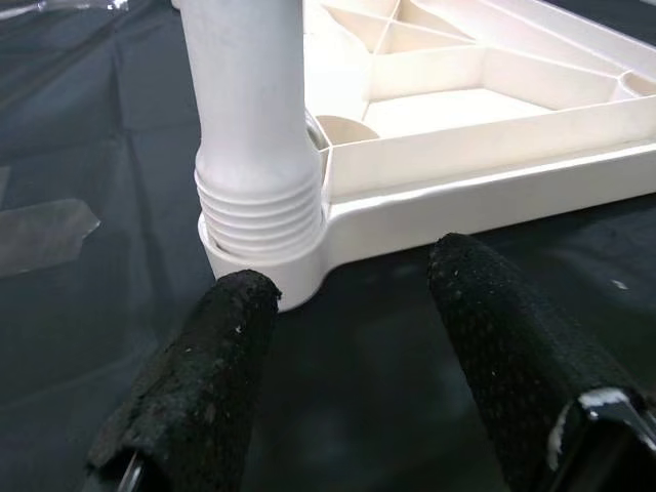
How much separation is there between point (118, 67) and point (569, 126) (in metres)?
0.382

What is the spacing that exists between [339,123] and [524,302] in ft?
0.628

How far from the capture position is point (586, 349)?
0.061 metres

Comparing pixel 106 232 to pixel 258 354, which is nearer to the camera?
pixel 258 354

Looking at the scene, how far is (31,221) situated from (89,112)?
13.0cm

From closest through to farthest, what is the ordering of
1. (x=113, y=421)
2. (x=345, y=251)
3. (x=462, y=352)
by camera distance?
(x=113, y=421) < (x=462, y=352) < (x=345, y=251)

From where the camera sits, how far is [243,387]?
0.239 ft

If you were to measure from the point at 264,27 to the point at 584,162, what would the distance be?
19.2 centimetres

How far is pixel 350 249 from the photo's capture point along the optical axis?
0.206m

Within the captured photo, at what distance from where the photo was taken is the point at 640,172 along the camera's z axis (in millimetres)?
246

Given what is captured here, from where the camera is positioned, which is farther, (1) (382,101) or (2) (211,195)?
(1) (382,101)

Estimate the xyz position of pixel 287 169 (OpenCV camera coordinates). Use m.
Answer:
(-0.016, -0.027, 0.145)

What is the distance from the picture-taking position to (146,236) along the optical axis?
23.4cm

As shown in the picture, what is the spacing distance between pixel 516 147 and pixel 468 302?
0.684 ft

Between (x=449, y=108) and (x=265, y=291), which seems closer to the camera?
(x=265, y=291)

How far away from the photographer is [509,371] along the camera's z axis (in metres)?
0.066

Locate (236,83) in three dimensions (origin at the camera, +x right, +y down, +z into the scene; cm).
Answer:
(-2.8, -4.8, 12.3)

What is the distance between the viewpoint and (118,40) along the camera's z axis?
16.95 inches

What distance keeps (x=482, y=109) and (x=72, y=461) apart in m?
0.338

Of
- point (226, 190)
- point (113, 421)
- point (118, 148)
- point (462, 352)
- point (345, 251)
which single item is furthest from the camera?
point (118, 148)

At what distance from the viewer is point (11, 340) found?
0.186m

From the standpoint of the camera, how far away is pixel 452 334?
0.088 m

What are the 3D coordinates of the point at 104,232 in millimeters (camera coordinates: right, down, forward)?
(-130, -8, 236)
